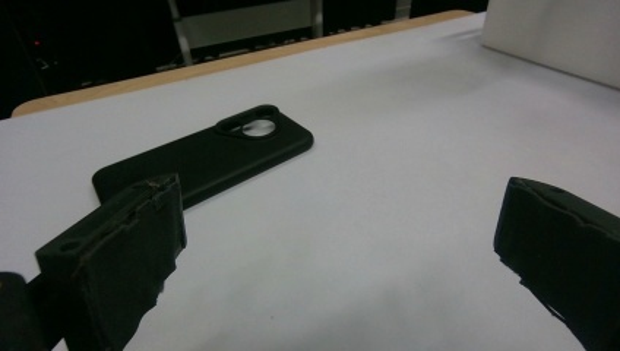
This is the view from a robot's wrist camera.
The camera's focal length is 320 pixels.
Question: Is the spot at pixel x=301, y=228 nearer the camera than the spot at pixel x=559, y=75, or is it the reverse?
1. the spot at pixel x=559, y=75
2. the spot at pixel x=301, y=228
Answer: 2

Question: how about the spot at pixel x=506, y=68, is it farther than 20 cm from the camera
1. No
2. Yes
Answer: 2

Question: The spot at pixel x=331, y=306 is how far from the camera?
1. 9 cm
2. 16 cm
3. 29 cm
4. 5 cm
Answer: 2

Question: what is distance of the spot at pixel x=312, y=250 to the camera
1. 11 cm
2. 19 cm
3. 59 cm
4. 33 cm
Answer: 2

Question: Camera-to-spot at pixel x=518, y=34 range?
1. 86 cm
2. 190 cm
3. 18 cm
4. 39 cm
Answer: 4

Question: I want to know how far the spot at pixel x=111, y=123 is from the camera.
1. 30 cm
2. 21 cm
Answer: 1

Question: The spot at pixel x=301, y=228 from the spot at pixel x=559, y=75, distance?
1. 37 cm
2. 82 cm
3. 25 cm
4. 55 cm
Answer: 1

